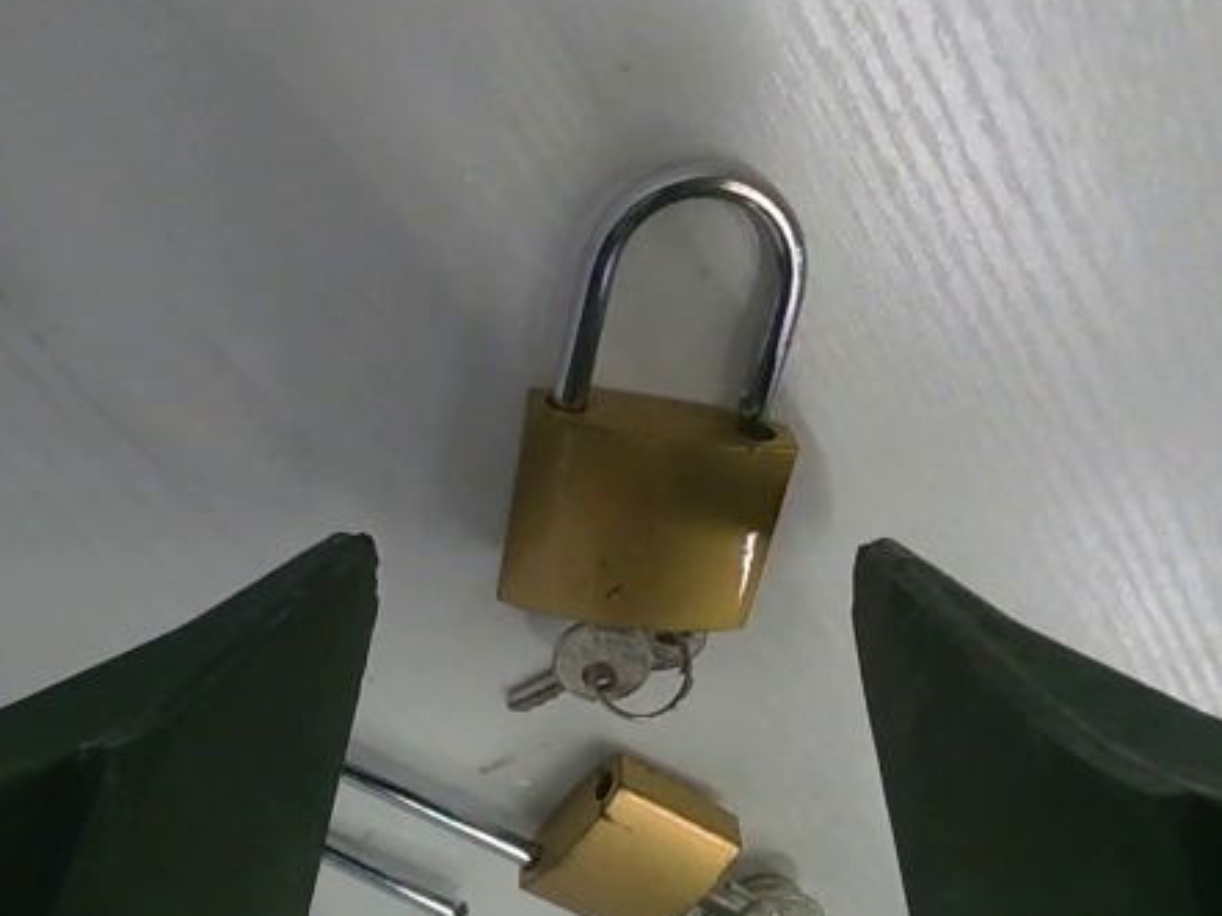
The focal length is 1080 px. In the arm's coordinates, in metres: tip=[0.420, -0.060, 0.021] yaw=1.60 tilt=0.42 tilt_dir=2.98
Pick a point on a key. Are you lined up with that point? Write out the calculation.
Key: pixel (594, 663)
Going straight down, the gripper lands at: (608, 553)
Error right in the image ≈ -0.003 m
Error up in the image ≈ -0.023 m
Image right, in the arm's axes = (cos(yaw), sin(yaw)) = (cos(1.60), sin(1.60)) = (-0.029, 1.000)
Image up, in the arm's axes = (-sin(yaw), cos(yaw)) = (-1.000, -0.029)
Move = error right · image right + error up · image up = -0.003 · (-0.029, 1.000) + (-0.023) · (-1.000, -0.029) = (0.023, -0.002) m
Goal = tip + move = (0.420, -0.060) + (0.023, -0.002) = (0.443, -0.062) m
Distance to move = √(0.023² + (-0.002)²) = 0.023 m
Lined up (within 0.02 m)? 0.023 ≥ 0.02, so no
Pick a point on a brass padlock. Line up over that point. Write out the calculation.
Brass padlock: pixel (644, 498)
Going straight down, the gripper lands at: (608, 553)
Error right in the image ≈ 0.004 m
Error up in the image ≈ 0.009 m
Image right, in the arm's axes = (cos(yaw), sin(yaw)) = (cos(1.60), sin(1.60)) = (-0.029, 1.000)
Image up, in the arm's axes = (-sin(yaw), cos(yaw)) = (-1.000, -0.029)
Move = error right · image right + error up · image up = 0.004 · (-0.029, 1.000) + 0.009 · (-1.000, -0.029) = (-0.009, 0.004) m
Goal = tip + move = (0.420, -0.060) + (-0.009, 0.004) = (0.411, -0.056) m
Distance to move = √((-0.009)² + 0.004²) = 0.010 m
Lined up already (within 0.02 m)? 0.010 < 0.02, so yes
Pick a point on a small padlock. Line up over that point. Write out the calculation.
Small padlock: pixel (633, 851)
Going straight down, the gripper lands at: (608, 553)
Error right in the image ≈ 0.003 m
Error up in the image ≈ -0.061 m
Image right, in the arm's axes = (cos(yaw), sin(yaw)) = (cos(1.60), sin(1.60)) = (-0.029, 1.000)
Image up, in the arm's axes = (-sin(yaw), cos(yaw)) = (-1.000, -0.029)
Move = error right · image right + error up · image up = 0.003 · (-0.029, 1.000) + (-0.061) · (-1.000, -0.029) = (0.061, 0.005) m
Goal = tip + move = (0.420, -0.060) + (0.061, 0.005) = (0.481, -0.055) m
Distance to move = √(0.061² + 0.005²) = 0.061 m
Lined up already (within 0.02 m)? 0.061 ≥ 0.02, so no
